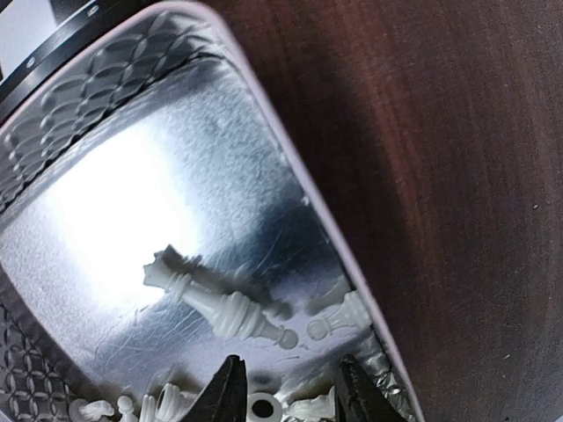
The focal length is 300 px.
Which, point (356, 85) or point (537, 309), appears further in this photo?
point (537, 309)

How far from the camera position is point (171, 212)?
105 mm

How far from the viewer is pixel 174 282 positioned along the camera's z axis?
101mm

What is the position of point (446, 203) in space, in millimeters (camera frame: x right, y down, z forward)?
(69, -2, 116)

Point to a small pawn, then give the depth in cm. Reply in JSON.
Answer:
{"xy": [338, 321], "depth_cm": 11.7}

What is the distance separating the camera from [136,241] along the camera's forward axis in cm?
10.6

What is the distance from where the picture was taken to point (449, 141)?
10.9 cm

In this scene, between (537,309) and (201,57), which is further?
(537,309)

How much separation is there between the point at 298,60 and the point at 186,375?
145mm

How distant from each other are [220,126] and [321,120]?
0.118 ft

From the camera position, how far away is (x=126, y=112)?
9.4cm

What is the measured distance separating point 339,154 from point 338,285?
2.04 inches

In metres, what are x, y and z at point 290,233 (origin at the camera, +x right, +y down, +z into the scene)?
(0.002, 0.009, 0.111)

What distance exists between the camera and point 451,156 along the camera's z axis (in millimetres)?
111

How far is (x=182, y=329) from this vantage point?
0.381 ft

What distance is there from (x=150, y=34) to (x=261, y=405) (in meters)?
0.148

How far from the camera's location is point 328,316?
4.69 inches

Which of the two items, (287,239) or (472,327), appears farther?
(472,327)
